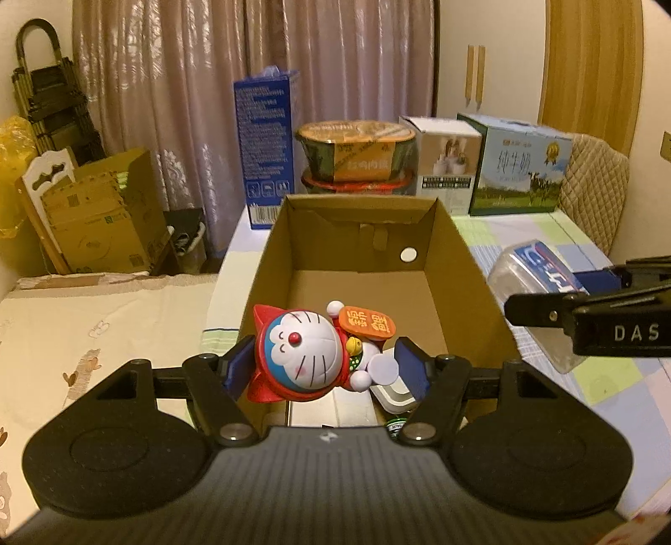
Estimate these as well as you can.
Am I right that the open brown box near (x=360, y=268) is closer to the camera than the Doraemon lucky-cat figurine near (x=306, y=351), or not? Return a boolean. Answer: False
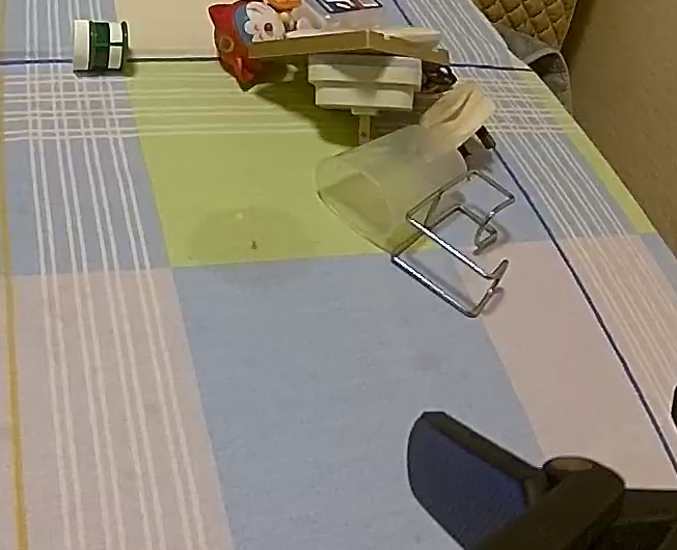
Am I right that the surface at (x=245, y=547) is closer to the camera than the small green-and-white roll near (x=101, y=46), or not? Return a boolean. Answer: True
